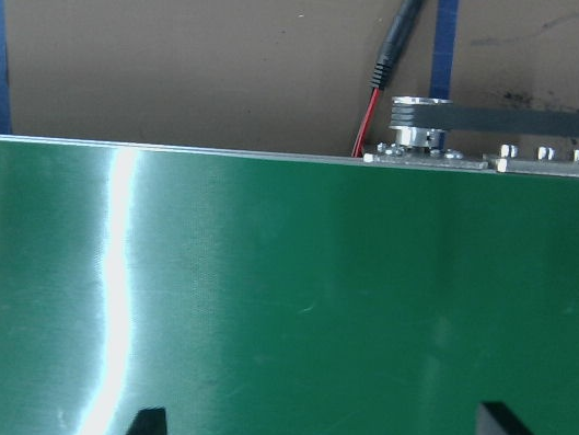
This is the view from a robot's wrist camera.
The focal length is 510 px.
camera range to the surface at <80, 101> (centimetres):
28.4
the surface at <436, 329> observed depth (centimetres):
21.7
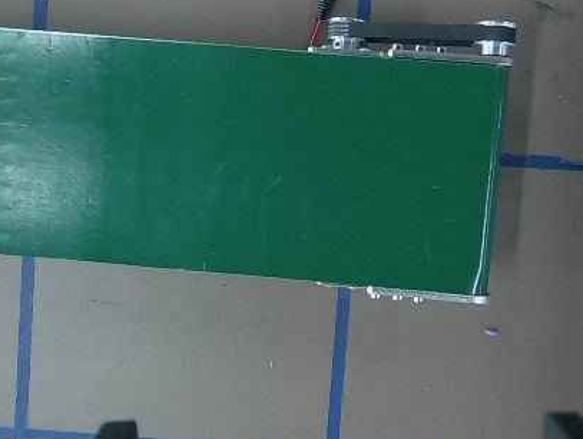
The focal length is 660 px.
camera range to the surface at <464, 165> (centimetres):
43.0
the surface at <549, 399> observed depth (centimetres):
52.2
